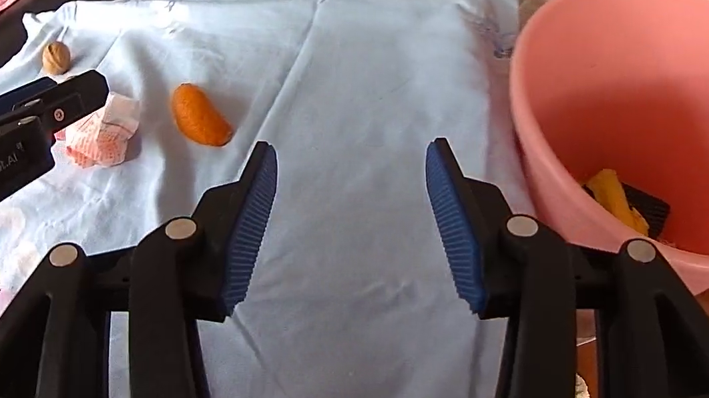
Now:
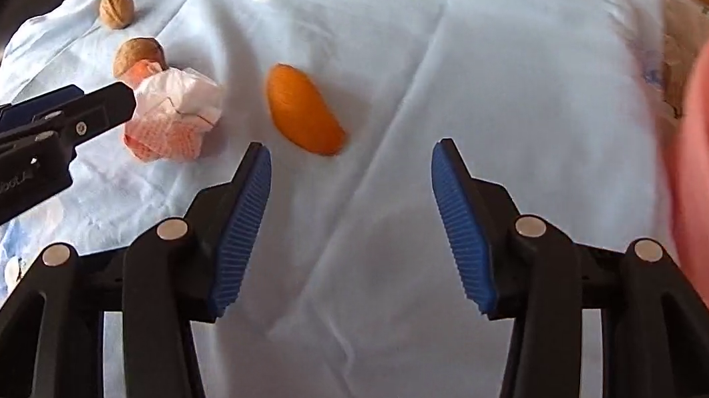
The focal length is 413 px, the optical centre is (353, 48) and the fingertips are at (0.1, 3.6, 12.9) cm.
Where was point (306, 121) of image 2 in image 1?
[201, 122]
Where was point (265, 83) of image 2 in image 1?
[171, 99]
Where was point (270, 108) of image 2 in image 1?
[174, 117]
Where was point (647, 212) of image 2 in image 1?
[479, 156]
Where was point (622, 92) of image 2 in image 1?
[462, 66]
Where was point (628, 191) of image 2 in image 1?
[463, 142]
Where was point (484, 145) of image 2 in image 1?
[339, 125]
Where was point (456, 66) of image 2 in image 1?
[319, 67]
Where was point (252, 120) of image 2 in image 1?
[162, 127]
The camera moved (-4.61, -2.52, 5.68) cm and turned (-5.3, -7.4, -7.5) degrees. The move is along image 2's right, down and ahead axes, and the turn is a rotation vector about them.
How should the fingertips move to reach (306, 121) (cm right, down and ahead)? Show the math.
Match in image 1: (201, 122)
Lens distortion: small
Without the rotation = (201, 122) rotated by (5.3, 7.4, 7.5) degrees = (255, 65)
Disparity in y = 65 − 121 = -56 px
Pixels from centre = 65 − 48 = 17 px
Depth = (focal length × move down − pixels from centre × move ahead) / disparity = (413 × (-2.52) − 17 × 5.68) / (-56) = (-1040.76 − 96.56) / (-56) = -1137.32 / (-56) = 20.3 cm
Right of the camera = (x − centre x) × depth / focal length = (306 − 353) × 20.3 / 413 = -2.3 cm
Down from the camera = (y − centre y) × depth / focal length = (121 − 48) × 20.3 / 413 = 3.6 cm
Offset = (right, down, depth) − fingertips = (-2.3, 3.6, 20.3) − (0.1, 3.6, 12.9) = (-2.4, 0.0, 7.4) cm
Is that point where the fingertips would close? no
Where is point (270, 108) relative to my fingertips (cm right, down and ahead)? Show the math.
Match in image 1: (174, 117)
Lens distortion: large, but it mostly cancels out here
Without the rotation = (174, 117) rotated by (5.3, 7.4, 7.5) degrees = (231, 57)
Disparity in y = 57 − 108 = -51 px
Pixels from centre = 57 − 48 = 9 px
Depth = (focal length × move down − pixels from centre × move ahead) / disparity = (413 × (-2.52) − 9 × 5.68) / (-51) = (-1040.76 − 51.12) / (-51) = -1091.88 / (-51) = 21.4 cm
Right of the camera = (x − centre x) × depth / focal length = (270 − 353) × 21.4 / 413 = -4.3 cm
Down from the camera = (y − centre y) × depth / focal length = (108 − 48) × 21.4 / 413 = 3.1 cm
Offset = (right, down, depth) − fingertips = (-4.3, 3.1, 21.4) − (0.1, 3.6, 12.9) = (-4.4, -0.5, 8.5) cm
Is that point where the fingertips would close? no
